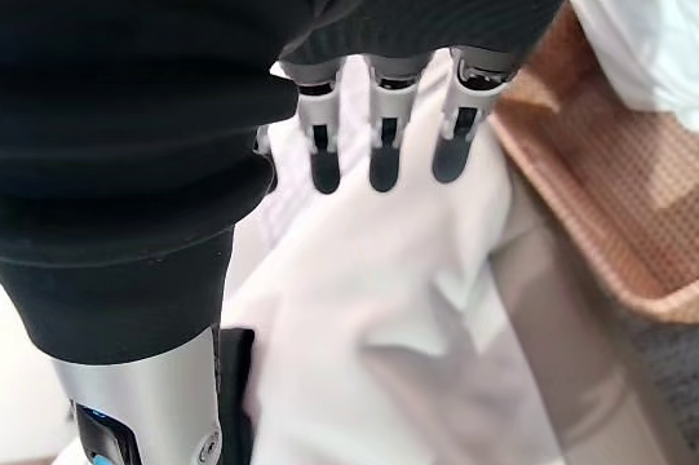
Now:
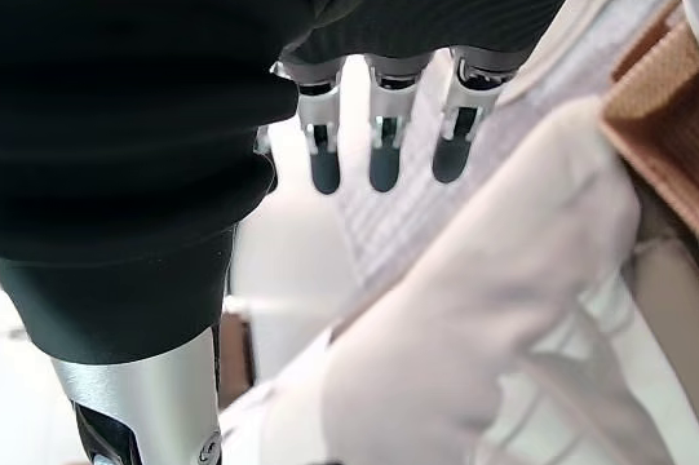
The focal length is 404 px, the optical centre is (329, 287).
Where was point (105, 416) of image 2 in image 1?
on the gripper
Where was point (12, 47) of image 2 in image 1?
on the gripper
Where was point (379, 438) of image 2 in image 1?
hidden
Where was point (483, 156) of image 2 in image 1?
hidden
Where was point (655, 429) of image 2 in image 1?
[509, 435]
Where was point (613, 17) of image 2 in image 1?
hidden
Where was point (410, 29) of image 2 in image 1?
on the gripper
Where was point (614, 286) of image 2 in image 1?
[480, 275]
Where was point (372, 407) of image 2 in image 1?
hidden
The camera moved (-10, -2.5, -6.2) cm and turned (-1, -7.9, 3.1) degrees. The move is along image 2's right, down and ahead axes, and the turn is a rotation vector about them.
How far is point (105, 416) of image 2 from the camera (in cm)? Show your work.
Same point in image 1: it moves with the camera, so can't triangulate
Depth by eye ≈ 6.6 cm
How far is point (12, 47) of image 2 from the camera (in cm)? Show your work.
Same point in image 1: it moves with the camera, so can't triangulate
Depth by eye ≈ 3.9 cm
